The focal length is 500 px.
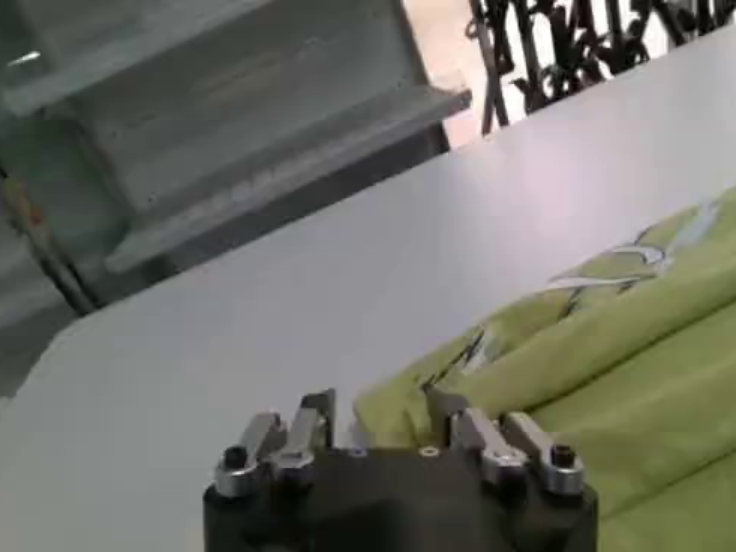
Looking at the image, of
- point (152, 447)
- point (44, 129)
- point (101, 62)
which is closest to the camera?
point (152, 447)

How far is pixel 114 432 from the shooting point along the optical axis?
371 mm

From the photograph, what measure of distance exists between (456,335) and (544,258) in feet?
0.308

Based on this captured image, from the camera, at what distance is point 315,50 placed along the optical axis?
4.406 feet

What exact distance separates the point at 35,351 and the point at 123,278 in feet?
1.663

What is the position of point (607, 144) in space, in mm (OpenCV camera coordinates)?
(229, -125, 479)

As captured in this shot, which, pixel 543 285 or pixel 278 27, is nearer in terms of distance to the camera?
pixel 543 285

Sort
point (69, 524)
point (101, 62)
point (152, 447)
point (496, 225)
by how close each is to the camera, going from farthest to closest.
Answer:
point (101, 62) → point (496, 225) → point (152, 447) → point (69, 524)

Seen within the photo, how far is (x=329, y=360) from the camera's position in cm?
35.0

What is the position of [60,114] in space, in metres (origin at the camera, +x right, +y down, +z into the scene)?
(-0.765, -0.401, 1.204)

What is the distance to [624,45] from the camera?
1312 millimetres

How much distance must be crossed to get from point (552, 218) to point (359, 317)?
0.175 metres

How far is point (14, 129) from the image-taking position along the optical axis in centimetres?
98.0

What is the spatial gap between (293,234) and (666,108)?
0.413m

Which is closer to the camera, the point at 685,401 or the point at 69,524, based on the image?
the point at 685,401

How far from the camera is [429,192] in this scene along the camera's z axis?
540mm

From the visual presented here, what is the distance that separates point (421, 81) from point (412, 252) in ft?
3.766

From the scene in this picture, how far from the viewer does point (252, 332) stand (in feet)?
1.389

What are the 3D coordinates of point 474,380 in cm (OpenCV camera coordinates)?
(5.6, 5.5, 26.0)

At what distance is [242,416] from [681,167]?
384 mm

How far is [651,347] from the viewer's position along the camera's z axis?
25.5cm

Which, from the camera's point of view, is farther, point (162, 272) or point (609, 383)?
point (162, 272)

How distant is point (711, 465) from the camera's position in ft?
0.641
